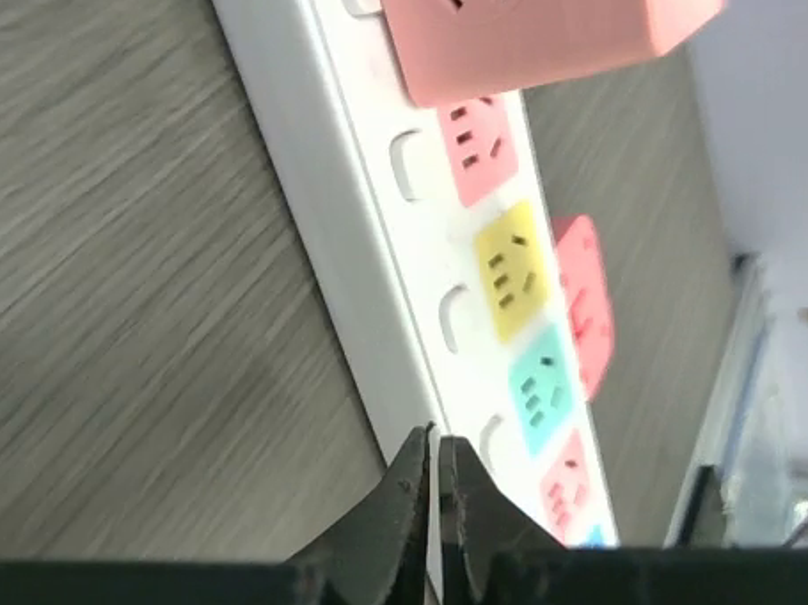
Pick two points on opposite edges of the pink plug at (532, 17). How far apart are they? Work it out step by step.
Actual size ~ 7.2 cm
Endpoints: (388, 17), (709, 17)
Size in the image = 709 - 388 = 321 px
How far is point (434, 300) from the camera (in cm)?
17.8
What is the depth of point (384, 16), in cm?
15.7
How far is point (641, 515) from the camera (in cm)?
39.1
